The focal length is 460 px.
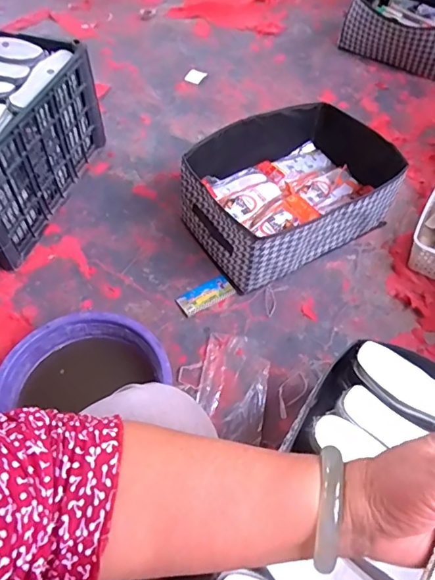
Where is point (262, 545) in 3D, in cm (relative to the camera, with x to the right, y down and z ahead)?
(2.7, 15.6, 28.3)

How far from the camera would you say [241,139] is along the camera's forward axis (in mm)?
1074

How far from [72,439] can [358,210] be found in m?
0.81

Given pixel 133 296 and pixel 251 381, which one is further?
pixel 133 296

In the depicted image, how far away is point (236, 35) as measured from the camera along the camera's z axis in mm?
1577

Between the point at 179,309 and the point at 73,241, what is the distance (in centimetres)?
31.5

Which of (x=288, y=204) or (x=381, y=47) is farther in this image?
(x=381, y=47)

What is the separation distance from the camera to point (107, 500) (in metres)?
0.28

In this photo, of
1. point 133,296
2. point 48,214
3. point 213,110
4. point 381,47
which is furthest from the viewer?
point 381,47

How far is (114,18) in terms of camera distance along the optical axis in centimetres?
169.4

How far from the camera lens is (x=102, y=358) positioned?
0.87m

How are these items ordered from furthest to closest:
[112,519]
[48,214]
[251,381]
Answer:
1. [48,214]
2. [251,381]
3. [112,519]

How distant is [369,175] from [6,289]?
0.88m

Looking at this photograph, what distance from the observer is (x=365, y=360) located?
71.7 centimetres

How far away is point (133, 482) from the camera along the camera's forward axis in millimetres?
289

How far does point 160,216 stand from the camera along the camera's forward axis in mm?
1152

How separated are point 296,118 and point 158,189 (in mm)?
388

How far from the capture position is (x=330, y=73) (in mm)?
1515

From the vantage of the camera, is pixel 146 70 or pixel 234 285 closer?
pixel 234 285

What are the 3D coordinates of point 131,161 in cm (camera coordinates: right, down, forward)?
(-23.4, -35.0, 126.5)

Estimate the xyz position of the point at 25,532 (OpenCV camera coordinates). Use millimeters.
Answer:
(-106, 134, 257)

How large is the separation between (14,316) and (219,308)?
1.441 feet

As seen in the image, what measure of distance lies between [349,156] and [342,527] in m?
1.00
